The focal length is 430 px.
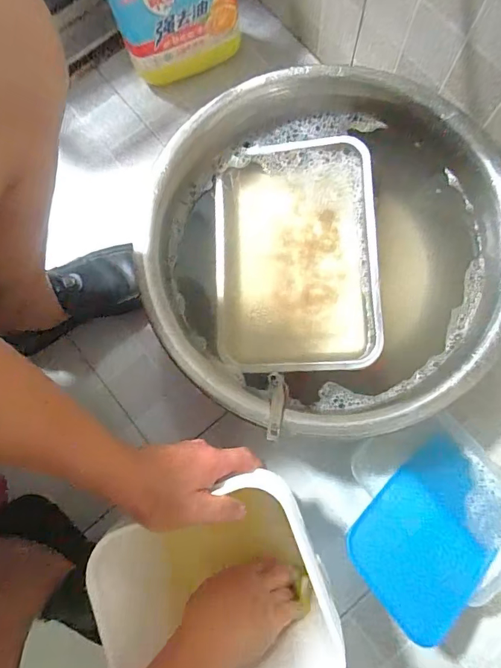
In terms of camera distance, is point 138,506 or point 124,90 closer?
point 138,506

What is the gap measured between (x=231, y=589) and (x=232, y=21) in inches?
30.62

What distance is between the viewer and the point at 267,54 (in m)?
0.719

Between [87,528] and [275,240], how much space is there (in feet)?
1.605

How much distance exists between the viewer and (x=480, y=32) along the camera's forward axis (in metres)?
0.456

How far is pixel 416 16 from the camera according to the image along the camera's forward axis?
52.2 centimetres

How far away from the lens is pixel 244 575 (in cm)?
50.4

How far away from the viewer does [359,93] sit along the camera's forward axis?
567 millimetres

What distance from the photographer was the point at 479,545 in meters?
0.528

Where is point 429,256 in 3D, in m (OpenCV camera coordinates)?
(0.260, -0.113, 0.613)

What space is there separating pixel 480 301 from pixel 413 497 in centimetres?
26.0

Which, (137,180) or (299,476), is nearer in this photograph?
(299,476)

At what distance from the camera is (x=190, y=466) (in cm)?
39.9

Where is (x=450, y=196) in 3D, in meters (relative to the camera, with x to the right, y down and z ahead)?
(0.270, -0.186, 0.567)

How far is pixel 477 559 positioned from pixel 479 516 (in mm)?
49

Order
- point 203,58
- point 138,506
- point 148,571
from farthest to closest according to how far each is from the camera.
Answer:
point 203,58 → point 148,571 → point 138,506

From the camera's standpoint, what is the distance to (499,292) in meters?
0.496

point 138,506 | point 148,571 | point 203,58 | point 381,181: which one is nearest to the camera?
point 138,506

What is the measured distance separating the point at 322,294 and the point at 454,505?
31.7 centimetres

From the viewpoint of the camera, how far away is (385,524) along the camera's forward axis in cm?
53.1

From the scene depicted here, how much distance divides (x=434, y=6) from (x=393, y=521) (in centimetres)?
62.2

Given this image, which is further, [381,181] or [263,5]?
[263,5]

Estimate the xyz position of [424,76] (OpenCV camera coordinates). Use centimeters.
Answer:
(22.4, -33.2, 54.0)
